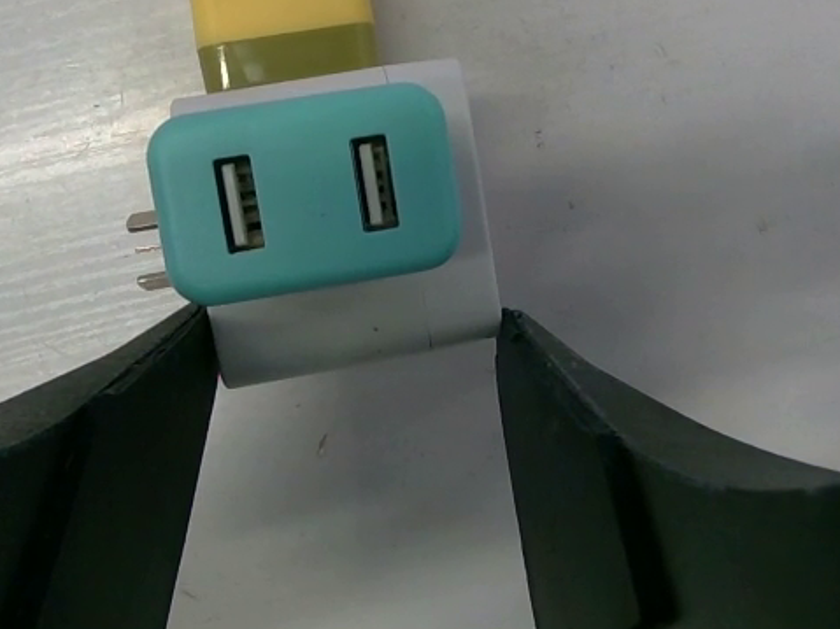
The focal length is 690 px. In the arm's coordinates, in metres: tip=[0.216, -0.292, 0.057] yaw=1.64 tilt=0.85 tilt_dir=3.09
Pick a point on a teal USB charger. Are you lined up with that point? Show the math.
Teal USB charger: pixel (313, 191)
Going straight down, the gripper lands at: (359, 320)
Offset right in the image: about -0.011 m
Offset up in the image: about 0.027 m
Image right, in the arm's axes = (cos(yaw), sin(yaw)) = (cos(1.64), sin(1.64)) = (-0.069, 0.998)
Image up, in the arm's axes = (-sin(yaw), cos(yaw)) = (-0.998, -0.069)
Move = offset right * image right + offset up * image up = -0.011 * (-0.069, 0.998) + 0.027 * (-0.998, -0.069) = (-0.026, -0.013) m
Target = tip + move = (0.216, -0.292) + (-0.026, -0.013) = (0.190, -0.305) m
Distance to move = sqrt((-0.026)^2 + (-0.013)^2) = 0.029 m
Lined up (within 0.02 m)? 0.029 >= 0.02, so no
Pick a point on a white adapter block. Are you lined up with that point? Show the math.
White adapter block: pixel (277, 339)
Going straight down, the gripper lands at: (359, 320)
Offset right in the image: about -0.017 m
Offset up in the image: about -0.002 m
Image right, in the arm's axes = (cos(yaw), sin(yaw)) = (cos(1.64), sin(1.64)) = (-0.069, 0.998)
Image up, in the arm's axes = (-sin(yaw), cos(yaw)) = (-0.998, -0.069)
Move = offset right * image right + offset up * image up = -0.017 * (-0.069, 0.998) + (-0.002) * (-0.998, -0.069) = (0.003, -0.017) m
Target = tip + move = (0.216, -0.292) + (0.003, -0.017) = (0.219, -0.309) m
Distance to move = sqrt(0.003^2 + (-0.017)^2) = 0.017 m
Lined up (within 0.02 m)? 0.017 < 0.02, so yes
